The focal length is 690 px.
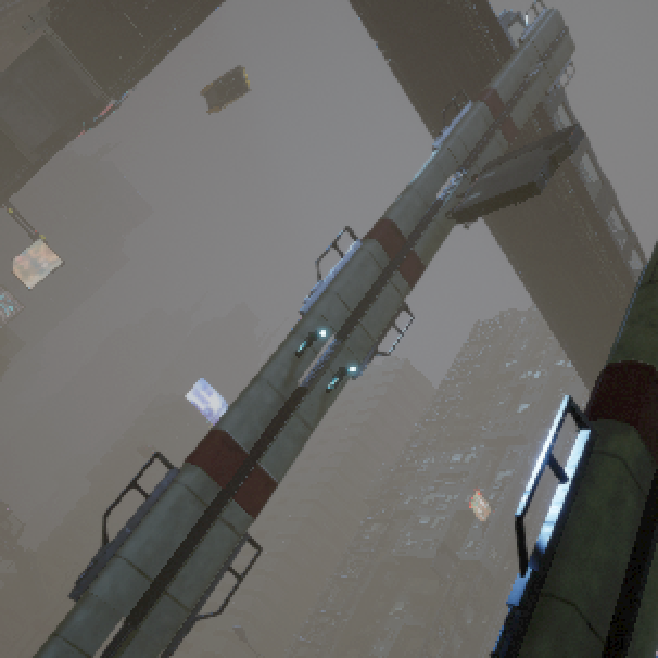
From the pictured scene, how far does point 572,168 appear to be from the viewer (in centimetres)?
3274

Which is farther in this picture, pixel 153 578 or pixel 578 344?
pixel 578 344

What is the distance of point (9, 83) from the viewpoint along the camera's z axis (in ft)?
153

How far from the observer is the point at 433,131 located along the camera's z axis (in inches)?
1381

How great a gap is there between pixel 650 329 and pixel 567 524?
342 centimetres

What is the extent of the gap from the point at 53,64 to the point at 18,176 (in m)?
9.33

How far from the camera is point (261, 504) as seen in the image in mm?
16861

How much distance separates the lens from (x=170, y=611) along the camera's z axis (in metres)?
14.9

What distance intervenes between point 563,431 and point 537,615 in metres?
73.0

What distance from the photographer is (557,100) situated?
109ft

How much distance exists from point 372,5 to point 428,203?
13476 millimetres

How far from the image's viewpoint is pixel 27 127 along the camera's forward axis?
47639mm

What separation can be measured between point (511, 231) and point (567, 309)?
5.55 metres

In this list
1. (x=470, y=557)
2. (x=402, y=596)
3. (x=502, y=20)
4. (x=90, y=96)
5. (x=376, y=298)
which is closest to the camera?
(x=376, y=298)

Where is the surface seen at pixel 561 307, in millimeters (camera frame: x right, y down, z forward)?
(12993, -1094, 37448)

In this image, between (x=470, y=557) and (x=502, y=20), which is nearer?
(x=502, y=20)

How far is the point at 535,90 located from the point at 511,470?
49.7 m

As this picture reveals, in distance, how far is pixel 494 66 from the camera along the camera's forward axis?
31.0m

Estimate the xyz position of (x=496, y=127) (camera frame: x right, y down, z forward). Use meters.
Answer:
(6.48, -7.51, 26.53)

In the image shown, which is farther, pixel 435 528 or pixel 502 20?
pixel 435 528

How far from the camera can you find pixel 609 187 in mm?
35578

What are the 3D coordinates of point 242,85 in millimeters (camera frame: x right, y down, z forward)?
(-5159, -15241, 46865)

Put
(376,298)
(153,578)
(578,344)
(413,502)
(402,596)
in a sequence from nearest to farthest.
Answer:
(153,578) < (376,298) < (578,344) < (402,596) < (413,502)
